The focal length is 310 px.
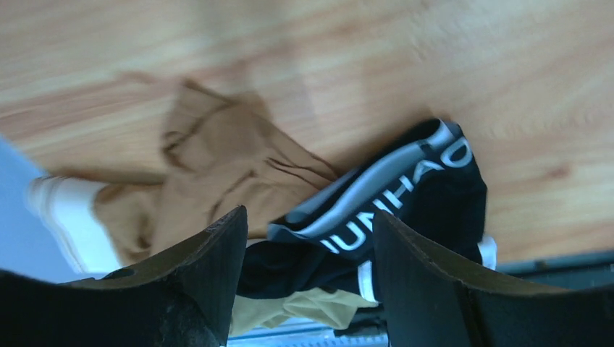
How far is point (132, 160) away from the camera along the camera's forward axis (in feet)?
0.695

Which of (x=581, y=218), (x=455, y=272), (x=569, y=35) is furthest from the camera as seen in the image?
(x=581, y=218)

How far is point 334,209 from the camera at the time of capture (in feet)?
0.626

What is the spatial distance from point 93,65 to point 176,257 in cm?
14.1

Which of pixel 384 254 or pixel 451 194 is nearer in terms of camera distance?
pixel 384 254

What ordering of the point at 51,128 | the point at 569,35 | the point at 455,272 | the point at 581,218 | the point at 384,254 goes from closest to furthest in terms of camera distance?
the point at 455,272, the point at 384,254, the point at 569,35, the point at 51,128, the point at 581,218

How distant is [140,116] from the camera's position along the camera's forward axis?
7.40 inches

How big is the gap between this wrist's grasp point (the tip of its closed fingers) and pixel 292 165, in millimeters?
63

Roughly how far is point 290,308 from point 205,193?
0.158 m

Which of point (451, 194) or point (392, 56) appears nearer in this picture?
point (392, 56)

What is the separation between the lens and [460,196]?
0.197m

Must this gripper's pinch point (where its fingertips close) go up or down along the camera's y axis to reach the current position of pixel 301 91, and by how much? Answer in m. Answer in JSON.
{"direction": "up", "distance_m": 0.065}

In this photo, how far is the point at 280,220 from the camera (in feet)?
0.729

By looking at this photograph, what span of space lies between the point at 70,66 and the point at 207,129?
3.13 inches

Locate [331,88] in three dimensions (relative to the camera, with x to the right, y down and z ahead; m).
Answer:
(0.010, -0.049, 0.174)

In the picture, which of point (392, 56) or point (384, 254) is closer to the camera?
point (384, 254)

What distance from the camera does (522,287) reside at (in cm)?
6.2

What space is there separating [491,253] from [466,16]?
198 mm

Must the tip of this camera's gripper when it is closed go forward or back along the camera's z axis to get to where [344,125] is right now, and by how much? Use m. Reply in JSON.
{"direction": "forward", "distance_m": 0.042}

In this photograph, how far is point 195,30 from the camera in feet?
0.503

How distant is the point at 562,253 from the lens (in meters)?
0.285

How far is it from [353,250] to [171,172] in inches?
4.89

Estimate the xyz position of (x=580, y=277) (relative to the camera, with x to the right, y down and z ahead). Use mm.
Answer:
(271, 103, 314)

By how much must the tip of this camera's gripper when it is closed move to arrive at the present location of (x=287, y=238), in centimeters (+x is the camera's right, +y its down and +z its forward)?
(-1.6, 2.7, 7.4)

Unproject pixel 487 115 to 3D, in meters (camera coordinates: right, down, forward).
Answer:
(0.104, -0.036, 0.185)

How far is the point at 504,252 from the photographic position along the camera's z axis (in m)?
0.285

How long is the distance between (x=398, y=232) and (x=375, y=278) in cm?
13.7
